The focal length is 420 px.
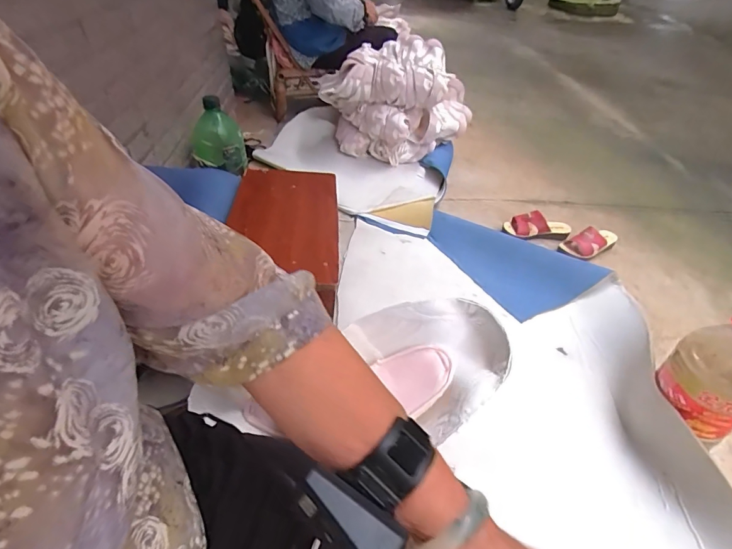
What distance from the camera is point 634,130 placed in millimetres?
2242

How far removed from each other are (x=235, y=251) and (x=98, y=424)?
0.117 m

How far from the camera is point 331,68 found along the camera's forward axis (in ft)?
5.821

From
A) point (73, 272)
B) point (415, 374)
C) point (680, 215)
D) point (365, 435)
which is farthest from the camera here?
point (680, 215)

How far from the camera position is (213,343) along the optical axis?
0.248 m

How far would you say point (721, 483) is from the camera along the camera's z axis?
72.7cm

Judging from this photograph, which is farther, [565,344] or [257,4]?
[257,4]

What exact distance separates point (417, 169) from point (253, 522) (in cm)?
145.0

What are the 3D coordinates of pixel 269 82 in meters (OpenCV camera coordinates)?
(-0.448, -0.893, 1.953)

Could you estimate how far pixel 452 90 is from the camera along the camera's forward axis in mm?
1661

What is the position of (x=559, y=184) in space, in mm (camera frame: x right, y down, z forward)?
(784, -365, 1693)

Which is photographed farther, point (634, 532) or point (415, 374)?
point (634, 532)

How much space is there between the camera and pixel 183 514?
30.1cm

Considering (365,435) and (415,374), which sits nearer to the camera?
(365,435)

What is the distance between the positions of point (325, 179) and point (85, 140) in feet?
3.097

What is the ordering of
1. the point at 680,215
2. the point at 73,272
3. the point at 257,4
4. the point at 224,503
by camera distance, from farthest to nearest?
1. the point at 257,4
2. the point at 680,215
3. the point at 224,503
4. the point at 73,272

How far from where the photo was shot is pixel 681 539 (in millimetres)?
725

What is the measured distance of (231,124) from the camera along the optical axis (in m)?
1.298

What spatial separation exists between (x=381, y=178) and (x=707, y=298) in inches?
44.51

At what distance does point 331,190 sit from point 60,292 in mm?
936

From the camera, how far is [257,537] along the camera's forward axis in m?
0.321

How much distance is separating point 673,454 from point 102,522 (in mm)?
955

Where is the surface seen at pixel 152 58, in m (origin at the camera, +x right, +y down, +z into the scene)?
(-0.575, -0.581, 1.131)
